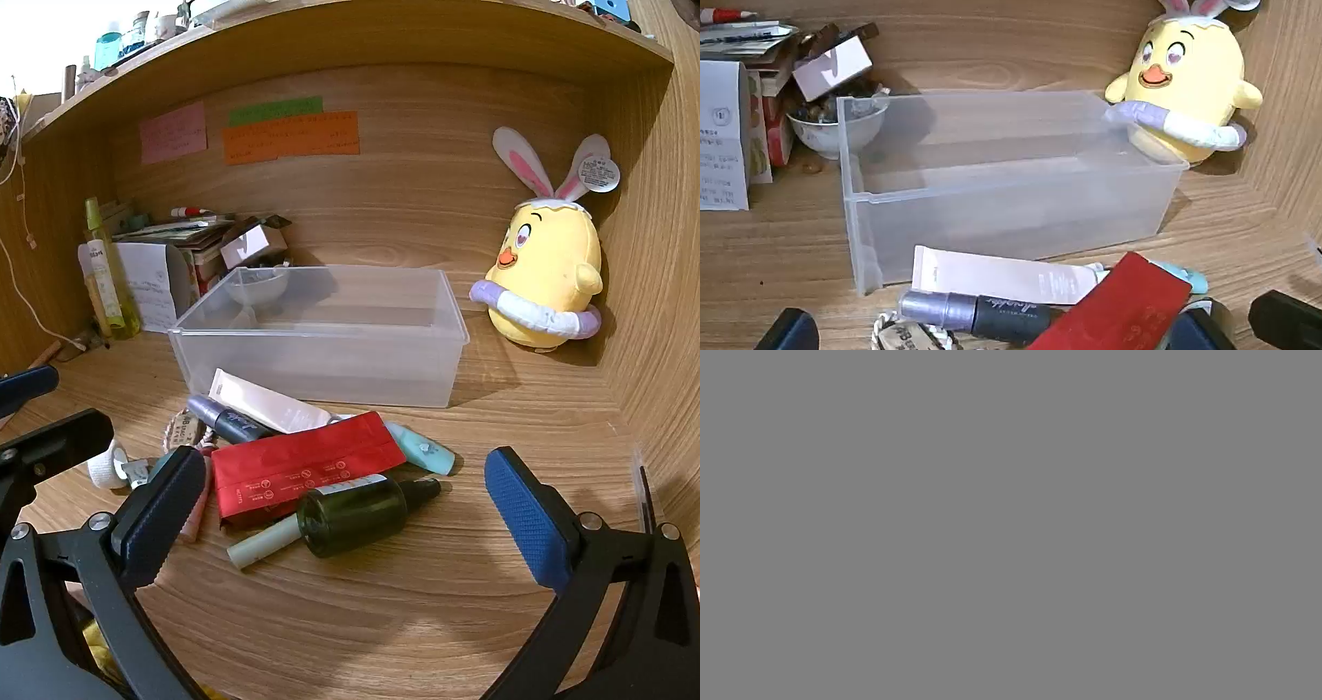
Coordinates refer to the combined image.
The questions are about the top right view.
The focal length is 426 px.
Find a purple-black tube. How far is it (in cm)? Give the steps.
Position in the image: (974, 316)
Edge pixels: (980, 338), (986, 296)
Apparent size = sqrt((986 - 980)**2 + (338 - 296)**2) = 42 px
Actual size ~ 2.4 cm
Depth = focal length * actual size / apparent size = 426 * 2.4 / 42 = 24.3 cm
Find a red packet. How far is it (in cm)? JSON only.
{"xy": [1099, 343], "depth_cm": 21.4}
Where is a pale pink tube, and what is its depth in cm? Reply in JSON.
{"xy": [1002, 277], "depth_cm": 26.2}
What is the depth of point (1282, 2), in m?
0.365
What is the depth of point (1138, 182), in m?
0.301
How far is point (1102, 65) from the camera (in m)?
0.519
